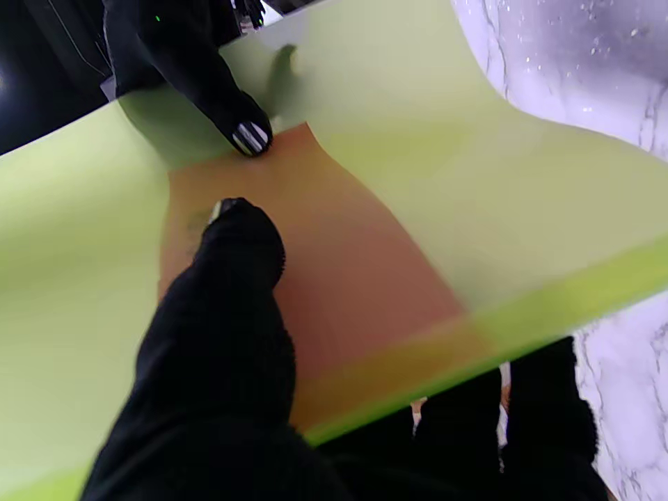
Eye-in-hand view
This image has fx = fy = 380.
the spot at pixel (536, 92) camera range	27 centimetres
camera range to the spot at pixel (603, 91)	22 centimetres
depth of the spot at pixel (504, 42)	29 centimetres
the spot at pixel (1, 33) distance to camera	385 centimetres
depth reading for the spot at pixel (513, 98)	30 centimetres
measured distance the spot at pixel (504, 42) to the spot at pixel (605, 129)	11 centimetres
the spot at pixel (513, 98) → the spot at pixel (603, 91) length	9 centimetres
